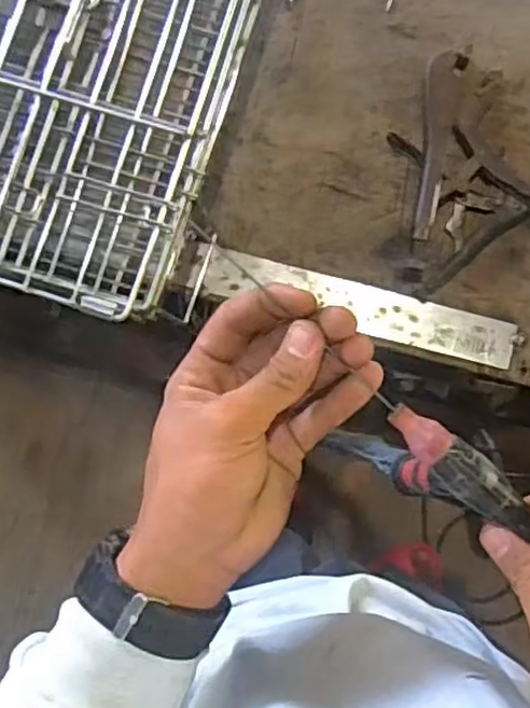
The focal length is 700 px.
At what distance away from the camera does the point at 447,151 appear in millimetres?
648

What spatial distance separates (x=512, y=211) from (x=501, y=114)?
0.105 metres

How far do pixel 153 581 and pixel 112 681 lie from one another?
0.042 metres

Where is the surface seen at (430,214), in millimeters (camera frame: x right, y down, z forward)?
(161, -135, 658)

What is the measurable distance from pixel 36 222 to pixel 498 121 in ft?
1.409

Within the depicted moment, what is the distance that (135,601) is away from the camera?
30.3 centimetres

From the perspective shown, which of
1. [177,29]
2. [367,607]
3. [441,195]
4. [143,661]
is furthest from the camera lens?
[441,195]

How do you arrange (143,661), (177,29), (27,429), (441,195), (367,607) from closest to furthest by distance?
1. (143,661)
2. (367,607)
3. (177,29)
4. (441,195)
5. (27,429)

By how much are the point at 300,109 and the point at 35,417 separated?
109.6 centimetres

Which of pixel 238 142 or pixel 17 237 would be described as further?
pixel 238 142

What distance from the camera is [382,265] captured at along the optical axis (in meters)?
0.668

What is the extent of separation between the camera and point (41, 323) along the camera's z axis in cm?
153.9

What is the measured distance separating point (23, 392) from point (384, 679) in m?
1.340

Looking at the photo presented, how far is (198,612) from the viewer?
1.038 feet

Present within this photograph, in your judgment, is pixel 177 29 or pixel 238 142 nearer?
pixel 177 29

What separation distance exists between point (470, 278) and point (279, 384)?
1.313 feet

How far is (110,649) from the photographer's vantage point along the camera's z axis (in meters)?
0.301

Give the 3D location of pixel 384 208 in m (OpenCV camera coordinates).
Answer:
(0.117, -0.142, 0.667)

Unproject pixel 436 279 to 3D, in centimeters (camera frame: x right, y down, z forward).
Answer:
(16.7, -7.3, 66.0)

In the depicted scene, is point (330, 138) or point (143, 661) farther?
point (330, 138)

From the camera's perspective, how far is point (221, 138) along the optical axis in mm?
672

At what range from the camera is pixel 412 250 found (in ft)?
2.176

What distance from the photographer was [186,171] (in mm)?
577
